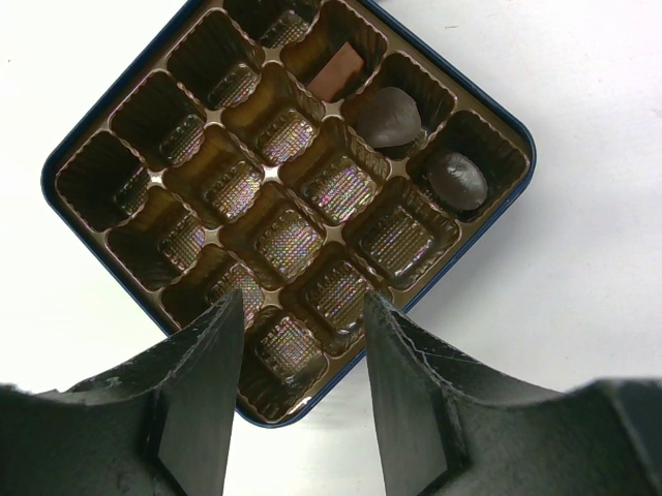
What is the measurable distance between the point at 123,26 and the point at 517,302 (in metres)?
0.299

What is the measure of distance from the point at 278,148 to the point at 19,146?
0.595 ft

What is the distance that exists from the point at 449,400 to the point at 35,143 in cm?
32.3

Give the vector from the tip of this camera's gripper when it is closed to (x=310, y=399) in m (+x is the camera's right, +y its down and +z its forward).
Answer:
(0.001, 0.051, 0.051)

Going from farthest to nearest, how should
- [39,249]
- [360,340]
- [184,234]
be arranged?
[39,249]
[184,234]
[360,340]

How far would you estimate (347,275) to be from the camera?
0.248 metres

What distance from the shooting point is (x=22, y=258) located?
0.922 feet

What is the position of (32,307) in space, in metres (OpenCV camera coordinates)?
(-0.193, 0.039, 0.277)

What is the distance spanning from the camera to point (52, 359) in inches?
10.74

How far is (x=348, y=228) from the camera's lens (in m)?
0.219

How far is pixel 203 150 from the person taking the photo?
23.3 centimetres

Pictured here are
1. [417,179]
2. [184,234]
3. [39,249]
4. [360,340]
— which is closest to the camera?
[360,340]

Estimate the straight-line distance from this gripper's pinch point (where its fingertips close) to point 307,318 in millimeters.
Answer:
81

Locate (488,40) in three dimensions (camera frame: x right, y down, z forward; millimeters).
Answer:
(91, -120, 262)

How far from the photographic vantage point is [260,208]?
233mm

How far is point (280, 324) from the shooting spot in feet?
0.795

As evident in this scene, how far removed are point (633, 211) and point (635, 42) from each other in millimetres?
94

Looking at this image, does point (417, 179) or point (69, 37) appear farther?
point (69, 37)

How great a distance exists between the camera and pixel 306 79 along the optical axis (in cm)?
24.4

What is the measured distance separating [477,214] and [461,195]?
1.2 centimetres

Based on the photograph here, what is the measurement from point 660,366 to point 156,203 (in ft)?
0.908

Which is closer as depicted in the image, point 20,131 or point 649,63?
point 649,63

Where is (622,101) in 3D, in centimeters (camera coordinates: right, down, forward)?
(15.9, -8.0, 25.2)

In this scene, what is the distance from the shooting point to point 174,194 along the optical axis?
0.224 metres

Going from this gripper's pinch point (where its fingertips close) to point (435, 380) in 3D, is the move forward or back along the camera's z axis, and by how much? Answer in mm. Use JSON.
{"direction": "back", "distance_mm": 74}

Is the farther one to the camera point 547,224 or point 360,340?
point 547,224

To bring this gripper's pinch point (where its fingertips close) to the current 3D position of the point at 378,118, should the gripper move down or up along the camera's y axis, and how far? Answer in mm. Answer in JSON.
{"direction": "up", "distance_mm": 85}
